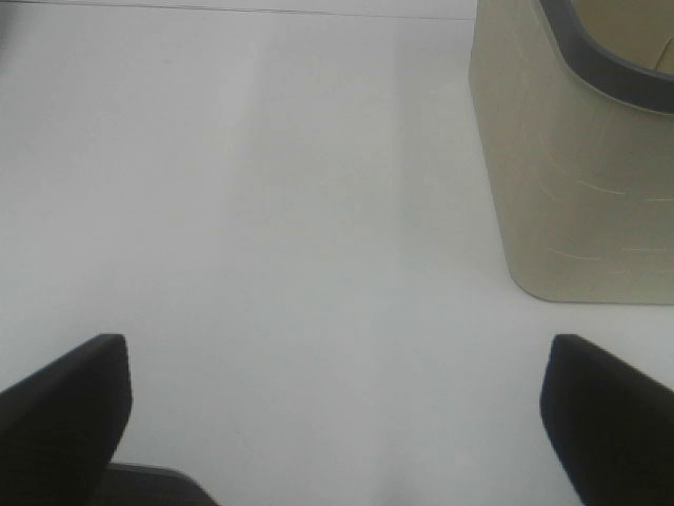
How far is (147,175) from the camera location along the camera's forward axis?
0.499 metres

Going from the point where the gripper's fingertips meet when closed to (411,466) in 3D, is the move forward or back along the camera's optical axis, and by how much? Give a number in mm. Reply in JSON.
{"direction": "forward", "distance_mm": 215}

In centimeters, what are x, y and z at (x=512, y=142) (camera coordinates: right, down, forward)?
(13.3, -6.9, 40.0)

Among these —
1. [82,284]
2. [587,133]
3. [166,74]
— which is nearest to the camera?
[587,133]

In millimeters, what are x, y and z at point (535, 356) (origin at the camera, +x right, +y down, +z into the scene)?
(142, 88, 380)

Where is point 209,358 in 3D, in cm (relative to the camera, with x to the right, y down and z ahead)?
(-9.3, 9.0, 38.3)

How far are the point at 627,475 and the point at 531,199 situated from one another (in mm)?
288

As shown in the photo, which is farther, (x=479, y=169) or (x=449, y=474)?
(x=479, y=169)

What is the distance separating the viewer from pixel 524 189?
14.57 inches

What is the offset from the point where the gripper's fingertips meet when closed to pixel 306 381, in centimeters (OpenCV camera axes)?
(-2.1, 7.2, 25.2)

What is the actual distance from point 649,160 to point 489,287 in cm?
16.7

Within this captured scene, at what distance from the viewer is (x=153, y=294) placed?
1.372ft

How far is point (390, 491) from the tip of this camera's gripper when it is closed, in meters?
0.244

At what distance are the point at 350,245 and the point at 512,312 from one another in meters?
0.139

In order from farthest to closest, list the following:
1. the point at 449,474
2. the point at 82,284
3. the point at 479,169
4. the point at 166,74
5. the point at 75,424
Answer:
1. the point at 166,74
2. the point at 479,169
3. the point at 82,284
4. the point at 449,474
5. the point at 75,424

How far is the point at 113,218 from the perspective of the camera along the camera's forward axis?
46.7 centimetres

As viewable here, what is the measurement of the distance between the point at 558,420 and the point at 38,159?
53.5 cm

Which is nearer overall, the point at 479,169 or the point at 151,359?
the point at 151,359

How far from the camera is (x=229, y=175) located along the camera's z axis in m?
0.498

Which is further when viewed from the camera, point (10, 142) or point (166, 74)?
point (166, 74)

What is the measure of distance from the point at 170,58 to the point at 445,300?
430 millimetres

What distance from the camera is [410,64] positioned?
602mm

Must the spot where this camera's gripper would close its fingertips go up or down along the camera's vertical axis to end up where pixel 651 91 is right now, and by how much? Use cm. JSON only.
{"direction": "up", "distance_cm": 9.6}

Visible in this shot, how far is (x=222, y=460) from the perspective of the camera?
34.0 cm

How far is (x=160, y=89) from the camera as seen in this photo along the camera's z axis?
581 millimetres

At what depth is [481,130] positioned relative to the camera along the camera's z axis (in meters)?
0.512

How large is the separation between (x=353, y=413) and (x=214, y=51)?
1.502 feet
